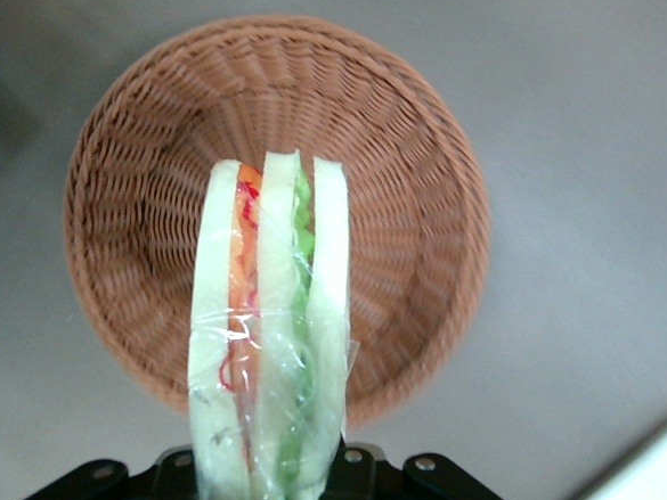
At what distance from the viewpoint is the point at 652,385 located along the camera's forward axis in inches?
14.34

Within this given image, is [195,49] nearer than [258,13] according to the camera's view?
Yes

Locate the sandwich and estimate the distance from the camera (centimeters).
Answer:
(270, 341), 12.1 centimeters

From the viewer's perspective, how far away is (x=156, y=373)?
0.334m

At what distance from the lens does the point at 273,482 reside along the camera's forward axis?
10.8 centimetres

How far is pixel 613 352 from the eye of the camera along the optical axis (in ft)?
1.183

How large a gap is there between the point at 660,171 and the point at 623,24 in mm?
111

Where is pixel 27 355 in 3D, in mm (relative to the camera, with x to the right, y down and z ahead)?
(-271, 94, 393)

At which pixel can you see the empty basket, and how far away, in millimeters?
[143,174], 337 millimeters

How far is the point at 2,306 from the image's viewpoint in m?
0.385

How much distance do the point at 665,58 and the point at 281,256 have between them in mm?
342

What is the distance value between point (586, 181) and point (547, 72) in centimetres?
8.8

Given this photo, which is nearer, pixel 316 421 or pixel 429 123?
pixel 316 421

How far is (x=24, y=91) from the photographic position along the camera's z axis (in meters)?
0.346

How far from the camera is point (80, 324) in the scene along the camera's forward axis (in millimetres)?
384

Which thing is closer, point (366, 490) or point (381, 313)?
point (366, 490)

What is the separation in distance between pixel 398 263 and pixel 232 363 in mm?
237

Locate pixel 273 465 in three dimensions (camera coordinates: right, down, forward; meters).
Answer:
(-0.015, 0.053, 0.109)

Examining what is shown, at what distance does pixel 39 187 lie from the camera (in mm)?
361
